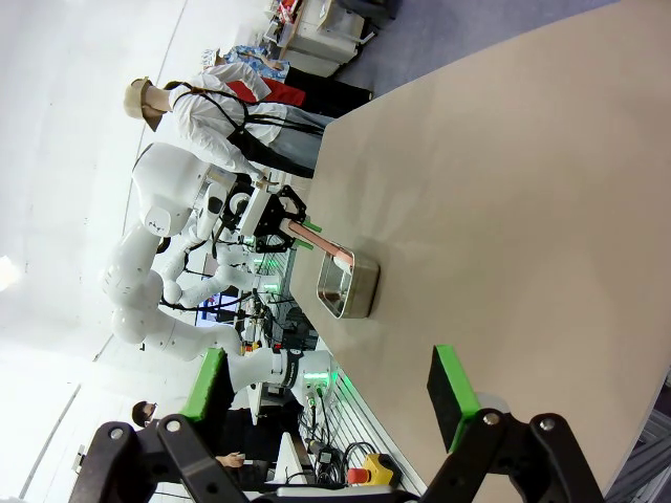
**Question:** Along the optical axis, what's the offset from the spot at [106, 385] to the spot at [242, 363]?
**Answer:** -227 centimeters

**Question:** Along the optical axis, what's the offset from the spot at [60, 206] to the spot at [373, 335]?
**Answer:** -316 centimeters

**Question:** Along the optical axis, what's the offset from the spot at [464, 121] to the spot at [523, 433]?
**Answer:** -42 centimeters

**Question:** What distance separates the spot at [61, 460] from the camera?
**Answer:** 206 centimeters

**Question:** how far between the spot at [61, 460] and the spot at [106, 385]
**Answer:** 134 centimeters

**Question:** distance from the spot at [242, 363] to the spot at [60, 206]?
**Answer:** 430 centimeters

